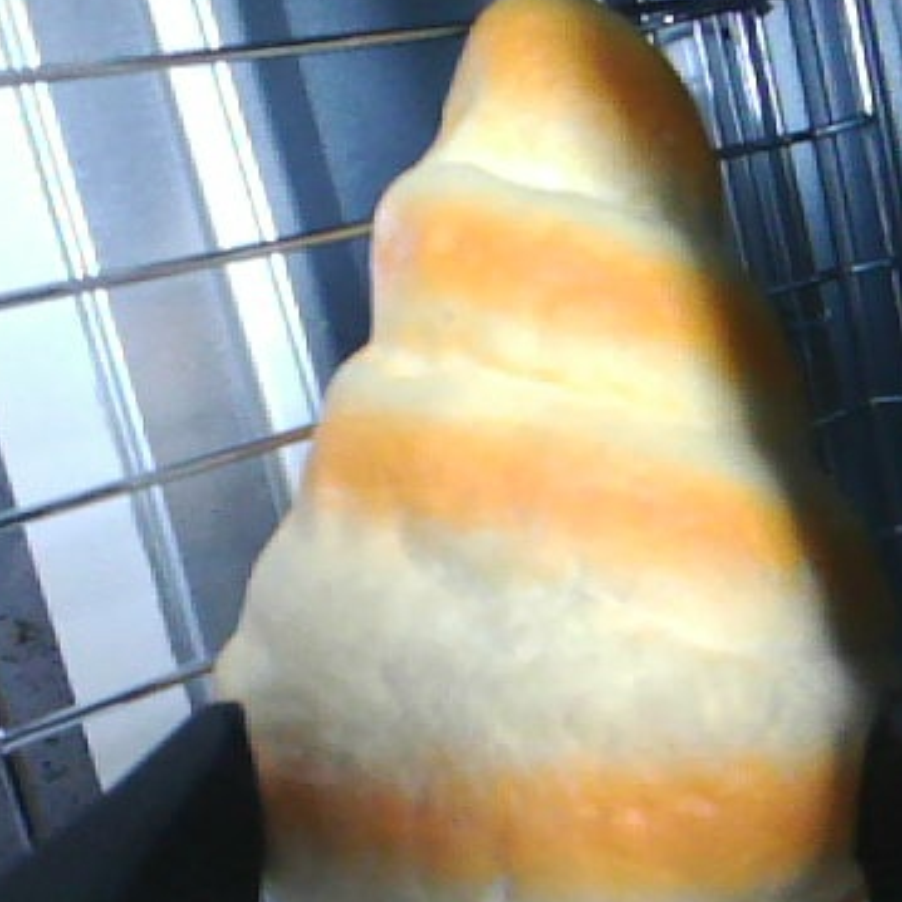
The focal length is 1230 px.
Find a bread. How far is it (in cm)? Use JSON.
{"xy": [559, 652], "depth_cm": 10.6}
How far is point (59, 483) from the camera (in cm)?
18.0
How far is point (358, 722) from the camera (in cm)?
11.0
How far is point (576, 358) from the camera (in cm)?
11.7
